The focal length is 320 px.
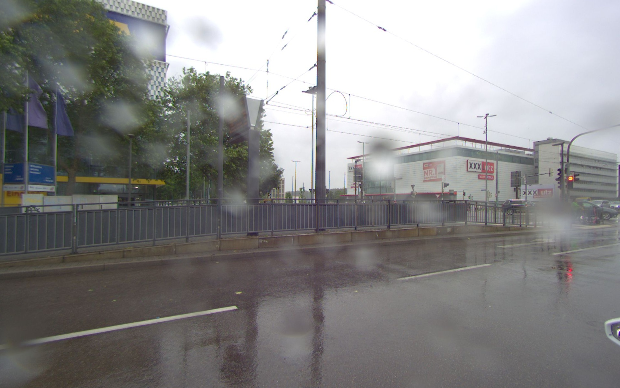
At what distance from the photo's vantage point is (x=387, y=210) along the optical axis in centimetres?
1077

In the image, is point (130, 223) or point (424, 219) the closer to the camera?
point (130, 223)

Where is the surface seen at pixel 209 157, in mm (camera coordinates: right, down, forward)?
(-11579, -4191, 35686)

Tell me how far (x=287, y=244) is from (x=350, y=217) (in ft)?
8.02

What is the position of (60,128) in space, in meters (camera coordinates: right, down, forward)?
(-22.08, -5.67, 27.85)

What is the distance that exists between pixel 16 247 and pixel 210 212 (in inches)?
140

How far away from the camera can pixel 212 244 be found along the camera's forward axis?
24.9ft

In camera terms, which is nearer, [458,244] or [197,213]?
[197,213]

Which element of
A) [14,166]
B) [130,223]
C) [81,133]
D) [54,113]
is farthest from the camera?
[81,133]

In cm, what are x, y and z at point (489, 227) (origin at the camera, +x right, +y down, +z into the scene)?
(761, 128, 1364)

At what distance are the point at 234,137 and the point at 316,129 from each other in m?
2.47

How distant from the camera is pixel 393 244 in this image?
9.81 meters

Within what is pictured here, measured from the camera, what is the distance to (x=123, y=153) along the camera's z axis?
1317 inches

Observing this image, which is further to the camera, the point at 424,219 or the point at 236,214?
the point at 424,219

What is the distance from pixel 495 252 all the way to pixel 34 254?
1602 centimetres

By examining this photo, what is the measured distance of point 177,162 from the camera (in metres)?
34.6

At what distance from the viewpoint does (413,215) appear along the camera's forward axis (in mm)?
11481

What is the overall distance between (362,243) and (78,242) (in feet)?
22.6

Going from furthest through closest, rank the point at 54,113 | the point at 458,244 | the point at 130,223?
the point at 54,113 > the point at 458,244 > the point at 130,223

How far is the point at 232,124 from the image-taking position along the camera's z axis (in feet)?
30.5

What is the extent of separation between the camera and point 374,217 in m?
10.4

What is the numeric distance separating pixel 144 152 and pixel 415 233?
91.1 feet

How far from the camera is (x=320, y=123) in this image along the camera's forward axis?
32.0 feet
